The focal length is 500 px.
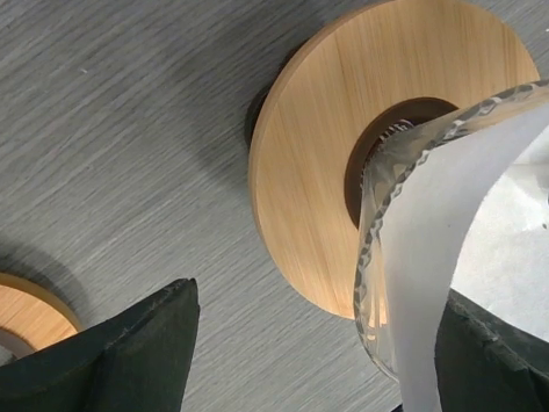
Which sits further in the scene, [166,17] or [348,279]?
[166,17]

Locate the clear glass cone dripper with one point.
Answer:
(367, 251)

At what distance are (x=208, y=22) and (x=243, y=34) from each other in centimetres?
1.7

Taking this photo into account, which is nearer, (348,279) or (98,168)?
(348,279)

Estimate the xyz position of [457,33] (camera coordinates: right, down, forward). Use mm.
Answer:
(61, -58, 165)

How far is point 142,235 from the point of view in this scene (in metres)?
0.257

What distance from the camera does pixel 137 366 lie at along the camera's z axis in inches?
4.00

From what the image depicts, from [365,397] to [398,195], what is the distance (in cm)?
26.7

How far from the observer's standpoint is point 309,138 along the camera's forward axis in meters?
0.162

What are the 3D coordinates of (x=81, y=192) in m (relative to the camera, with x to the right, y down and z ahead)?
(-0.089, -0.006, 0.242)

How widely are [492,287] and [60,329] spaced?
0.190 m

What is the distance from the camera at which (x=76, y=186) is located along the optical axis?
24.0 centimetres

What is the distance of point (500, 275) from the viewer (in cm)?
13.8

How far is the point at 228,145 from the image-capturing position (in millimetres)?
254

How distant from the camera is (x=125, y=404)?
0.313 ft

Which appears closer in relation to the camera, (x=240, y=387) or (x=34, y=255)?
(x=34, y=255)

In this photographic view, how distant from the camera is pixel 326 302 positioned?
18.4 centimetres

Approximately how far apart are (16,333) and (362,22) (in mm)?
196
